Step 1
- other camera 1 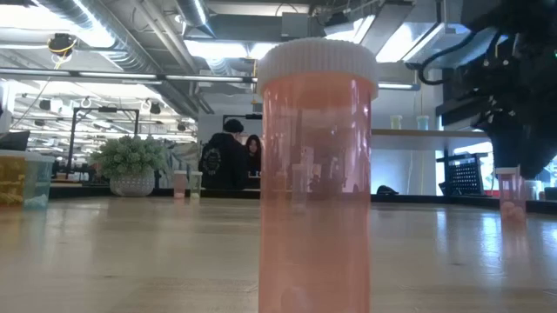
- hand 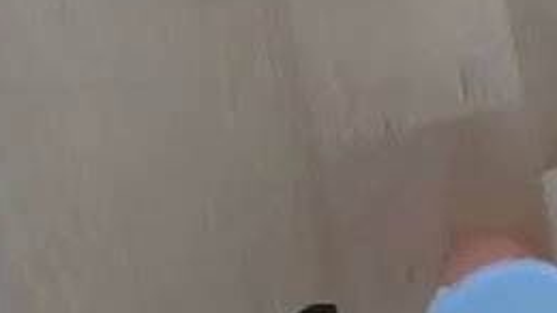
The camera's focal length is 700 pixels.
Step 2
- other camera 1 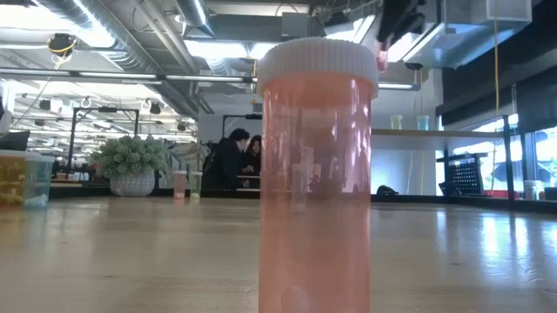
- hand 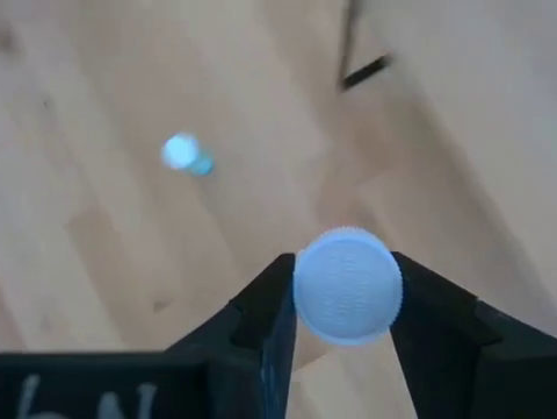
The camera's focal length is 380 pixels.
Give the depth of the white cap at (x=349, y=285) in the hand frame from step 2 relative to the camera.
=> About 8.8 centimeters.
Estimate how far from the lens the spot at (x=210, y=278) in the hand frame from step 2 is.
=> About 38.0 centimeters.
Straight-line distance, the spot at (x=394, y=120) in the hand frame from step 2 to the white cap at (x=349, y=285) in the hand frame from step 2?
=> About 31.4 centimeters.
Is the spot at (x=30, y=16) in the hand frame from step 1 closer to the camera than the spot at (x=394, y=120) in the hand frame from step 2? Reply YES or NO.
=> YES.
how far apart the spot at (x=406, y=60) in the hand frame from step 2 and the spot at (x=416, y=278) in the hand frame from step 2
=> About 18.1 centimeters.
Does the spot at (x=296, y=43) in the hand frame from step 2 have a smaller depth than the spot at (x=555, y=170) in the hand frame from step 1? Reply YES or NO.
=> NO.
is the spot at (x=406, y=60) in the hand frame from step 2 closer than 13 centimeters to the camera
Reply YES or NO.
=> NO.
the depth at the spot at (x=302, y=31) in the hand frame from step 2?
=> About 38.6 centimeters.
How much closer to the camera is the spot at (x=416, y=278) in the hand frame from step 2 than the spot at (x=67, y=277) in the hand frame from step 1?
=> 8.8 centimeters.
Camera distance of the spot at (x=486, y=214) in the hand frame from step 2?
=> About 34.8 centimeters.
